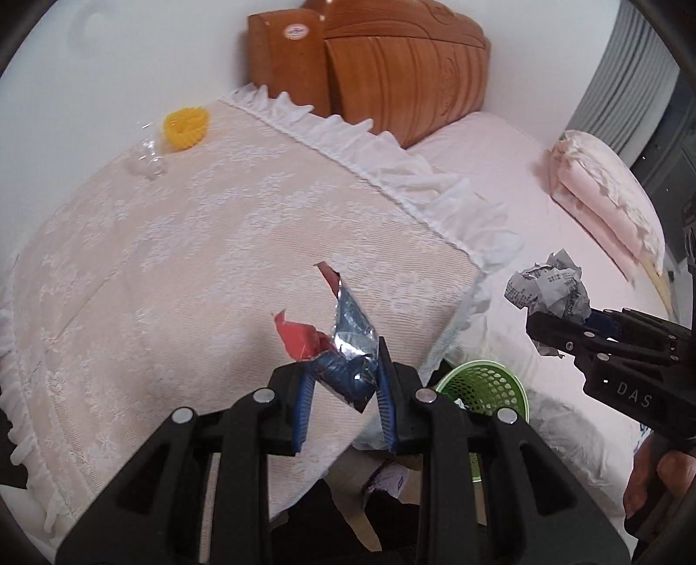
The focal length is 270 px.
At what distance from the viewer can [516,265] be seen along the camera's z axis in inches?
26.37

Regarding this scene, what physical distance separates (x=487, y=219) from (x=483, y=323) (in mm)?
379

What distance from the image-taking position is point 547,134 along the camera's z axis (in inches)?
43.00

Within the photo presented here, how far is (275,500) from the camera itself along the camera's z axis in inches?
5.70

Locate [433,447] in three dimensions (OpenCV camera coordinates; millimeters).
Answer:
(23, 41, 55)

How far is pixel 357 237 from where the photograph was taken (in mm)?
262

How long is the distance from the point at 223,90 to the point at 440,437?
64.4 centimetres

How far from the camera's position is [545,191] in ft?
2.96

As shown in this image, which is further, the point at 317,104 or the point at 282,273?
the point at 317,104

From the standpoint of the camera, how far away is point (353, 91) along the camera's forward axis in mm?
501

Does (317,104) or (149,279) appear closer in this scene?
(149,279)

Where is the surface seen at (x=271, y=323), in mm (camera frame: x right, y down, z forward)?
(-59, 33, 214)

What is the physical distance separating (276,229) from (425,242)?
153mm

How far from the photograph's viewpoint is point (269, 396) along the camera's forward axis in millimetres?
76

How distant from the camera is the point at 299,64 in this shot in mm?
395

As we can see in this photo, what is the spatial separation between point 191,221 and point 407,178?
25.7cm

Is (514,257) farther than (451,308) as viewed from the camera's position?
Yes

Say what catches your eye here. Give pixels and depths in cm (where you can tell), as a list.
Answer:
- green mesh bin (487,387)
- lace-covered table (174,261)
- paper ball (548,291): 13.3 cm
- yellow ridged cup (185,126): 31.1 cm
